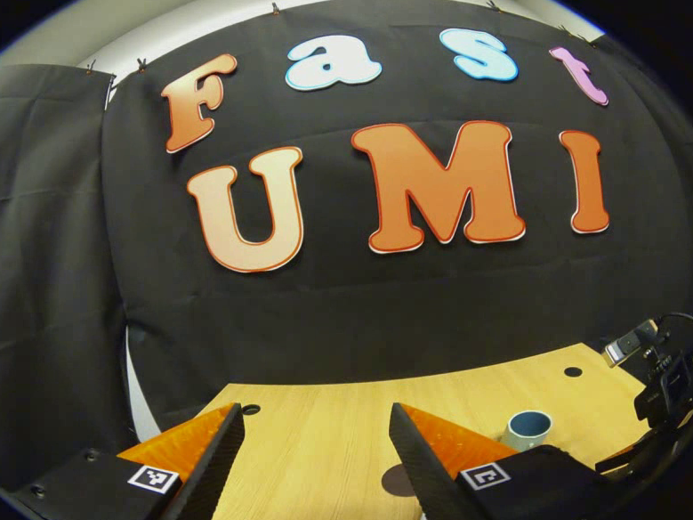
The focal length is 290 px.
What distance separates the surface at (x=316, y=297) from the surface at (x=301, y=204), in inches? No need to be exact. 9in
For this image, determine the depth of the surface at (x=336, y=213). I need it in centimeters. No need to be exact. 58cm
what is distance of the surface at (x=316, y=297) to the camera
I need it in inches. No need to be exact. 24in
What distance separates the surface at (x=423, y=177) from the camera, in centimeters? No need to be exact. 55cm
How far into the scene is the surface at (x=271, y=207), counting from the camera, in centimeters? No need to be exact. 59cm
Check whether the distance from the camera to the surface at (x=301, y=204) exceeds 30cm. yes
